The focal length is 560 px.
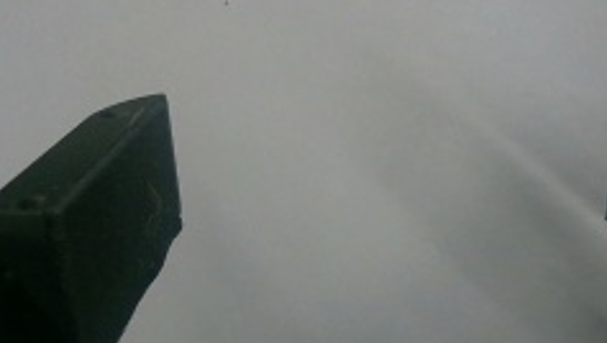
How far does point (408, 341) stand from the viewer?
0.133 m

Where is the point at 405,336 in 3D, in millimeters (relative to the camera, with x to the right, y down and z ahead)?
(25, 39, 134)

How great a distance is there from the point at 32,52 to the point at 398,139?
15.0cm

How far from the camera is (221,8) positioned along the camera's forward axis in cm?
18.9

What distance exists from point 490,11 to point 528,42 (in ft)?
0.049

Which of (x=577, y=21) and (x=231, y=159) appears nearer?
(x=577, y=21)

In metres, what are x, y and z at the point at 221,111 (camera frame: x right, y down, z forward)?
(-0.025, -0.019, 0.176)

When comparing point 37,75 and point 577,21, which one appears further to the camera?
point 37,75

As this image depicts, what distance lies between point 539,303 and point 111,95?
15.0 centimetres

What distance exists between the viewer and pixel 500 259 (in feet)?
0.427

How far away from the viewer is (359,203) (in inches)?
5.85

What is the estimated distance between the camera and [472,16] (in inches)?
5.98

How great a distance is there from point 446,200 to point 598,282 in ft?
0.129

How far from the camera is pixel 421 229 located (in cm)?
14.0

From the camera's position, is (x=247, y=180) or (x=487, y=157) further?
(x=247, y=180)

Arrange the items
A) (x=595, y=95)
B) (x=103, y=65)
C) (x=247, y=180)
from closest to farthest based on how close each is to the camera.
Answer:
(x=595, y=95) < (x=247, y=180) < (x=103, y=65)

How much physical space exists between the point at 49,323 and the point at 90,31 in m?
0.160

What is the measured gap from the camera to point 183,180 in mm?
173

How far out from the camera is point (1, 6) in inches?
9.23

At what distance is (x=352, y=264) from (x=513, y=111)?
58 millimetres

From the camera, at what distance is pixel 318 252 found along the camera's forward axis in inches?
5.87

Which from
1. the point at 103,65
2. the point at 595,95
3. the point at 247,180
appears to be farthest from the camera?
the point at 103,65

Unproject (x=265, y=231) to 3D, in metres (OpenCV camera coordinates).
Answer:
(-0.010, 0.016, 0.157)
